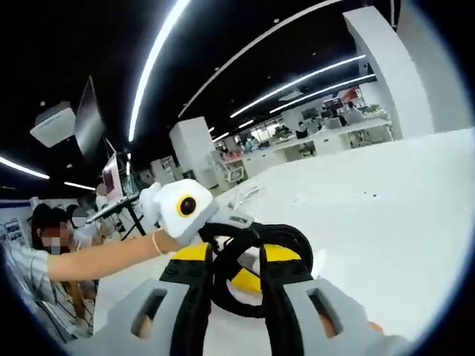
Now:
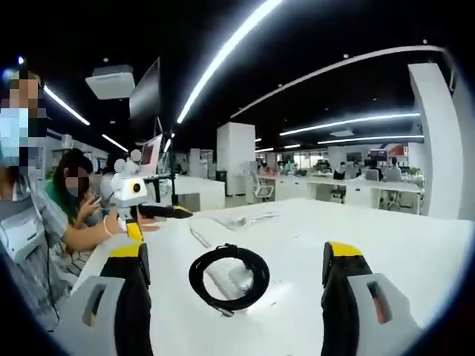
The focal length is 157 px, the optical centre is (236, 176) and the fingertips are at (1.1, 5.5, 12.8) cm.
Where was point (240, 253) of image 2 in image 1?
[261, 236]
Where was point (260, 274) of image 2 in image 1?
[295, 243]
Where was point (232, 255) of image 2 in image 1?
[254, 244]
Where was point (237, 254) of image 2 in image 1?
[257, 239]
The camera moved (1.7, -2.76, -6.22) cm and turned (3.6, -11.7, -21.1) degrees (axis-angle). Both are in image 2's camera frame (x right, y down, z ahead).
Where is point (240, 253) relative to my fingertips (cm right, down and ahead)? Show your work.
In image 1: (261, 236)
Lens distortion: small
With the camera's turn undone = (261, 236) rotated by (-3.6, 11.7, 21.1) degrees = (268, 262)
Disparity in x = 268 - 240 = 28 px
Pixels from centre = 268 - 236 = 32 px
Depth = (focal length × move right - pixels from centre × move ahead) / disparity = (157 × 1.7 - 32 × (-6.22)) / 28 = (266.9 - (-199.04)) / 28 = 465.94 / 28 = 16.6 cm
Right of the camera ≈ 0.4 cm
Down from the camera ≈ 8.9 cm
From the fingertips = (right, down, depth) - fingertips = (0.4, 8.9, 16.6) - (1.1, 5.5, 12.8) = (-0.7, 3.4, 3.8) cm
Between the fingers? no
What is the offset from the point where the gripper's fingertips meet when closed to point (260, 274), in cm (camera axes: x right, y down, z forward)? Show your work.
In image 1: (295, 243)
Lens distortion: noticeable, but triangulation still works here
With the camera's turn undone = (295, 243) rotated by (-3.6, 11.7, 21.1) degrees = (302, 287)
Disparity in x = 302 - 260 = 42 px
Pixels from centre = 302 - 236 = 66 px
Depth = (focal length × move right - pixels from centre × move ahead) / disparity = (157 × 1.7 - 66 × (-6.22)) / 42 = (266.9 - (-410.52)) / 42 = 677.42 / 42 = 16.1 cm
Right of the camera ≈ 2.9 cm
Down from the camera ≈ 11.8 cm
From the fingertips = (right, down, depth) - fingertips = (2.9, 11.8, 16.1) - (1.1, 5.5, 12.8) = (1.8, 6.3, 3.3) cm
Between the fingers? no
